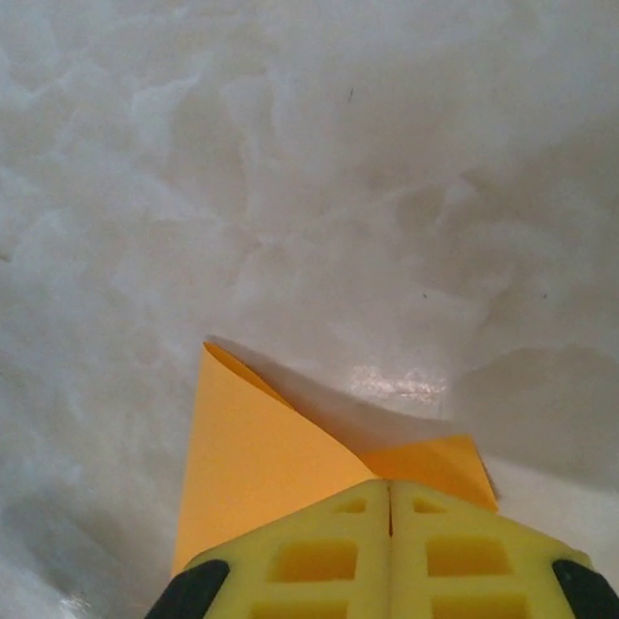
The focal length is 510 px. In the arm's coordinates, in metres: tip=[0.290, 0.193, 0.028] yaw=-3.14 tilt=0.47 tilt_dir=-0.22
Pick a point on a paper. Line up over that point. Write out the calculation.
Paper: pixel (262, 463)
Where the gripper would land: (425, 452)
Offset right in the picture ≈ -0.043 m
Offset up in the picture ≈ -0.015 m
Picture right, in the arm's axes = (cos(yaw), sin(yaw)) = (cos(-3.14), sin(-3.14)) = (-1.000, -0.002)
Picture up, in the arm's axes = (-sin(yaw), cos(yaw)) = (0.002, -1.000)
Move = offset right · picture right + offset up · picture up = -0.043 · (-1.000, -0.002) + (-0.015) · (0.002, -1.000) = (0.043, 0.015) m
Goal = tip + move = (0.290, 0.193) + (0.043, 0.015) = (0.333, 0.208) m
Length of the move = √(0.043² + 0.015²) = 0.046 m
Already lined up (within 0.02 m)? 0.046 ≥ 0.02, so no
